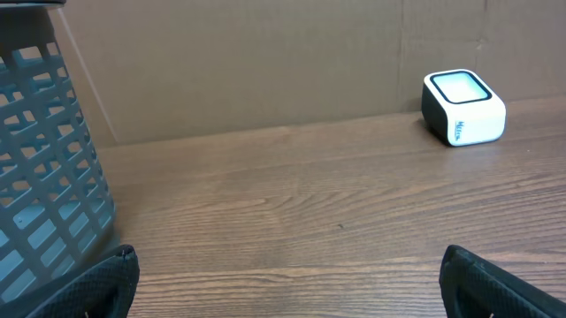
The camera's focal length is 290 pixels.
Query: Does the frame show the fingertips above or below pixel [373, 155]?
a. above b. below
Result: b. below
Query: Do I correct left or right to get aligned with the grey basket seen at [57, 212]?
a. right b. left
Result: b. left
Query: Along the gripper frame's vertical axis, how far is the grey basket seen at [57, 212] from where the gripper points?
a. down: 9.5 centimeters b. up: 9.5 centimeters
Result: a. down: 9.5 centimeters
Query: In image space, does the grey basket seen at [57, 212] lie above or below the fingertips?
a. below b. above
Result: b. above
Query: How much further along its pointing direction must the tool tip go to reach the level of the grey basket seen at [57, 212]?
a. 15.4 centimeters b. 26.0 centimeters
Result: a. 15.4 centimeters
